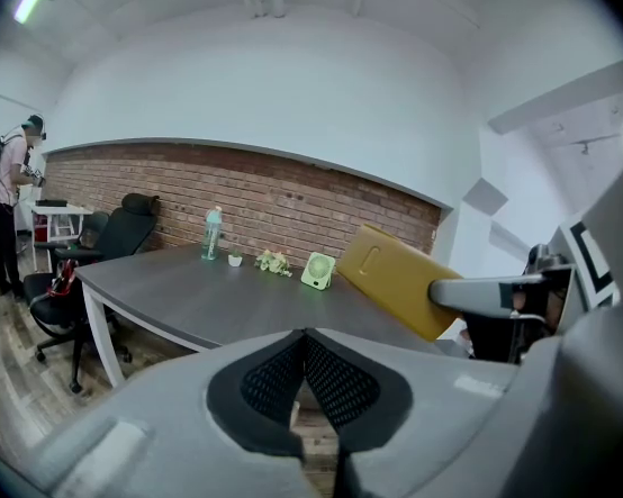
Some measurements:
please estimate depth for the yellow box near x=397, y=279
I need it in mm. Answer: 185 millimetres
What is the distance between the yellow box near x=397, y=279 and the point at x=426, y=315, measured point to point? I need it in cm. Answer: 5.2 centimetres
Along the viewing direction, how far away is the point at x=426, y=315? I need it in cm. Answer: 15.7 centimetres
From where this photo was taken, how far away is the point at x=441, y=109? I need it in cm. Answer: 91.9 centimetres
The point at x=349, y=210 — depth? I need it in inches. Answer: 44.4 inches
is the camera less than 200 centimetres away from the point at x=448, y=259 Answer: yes
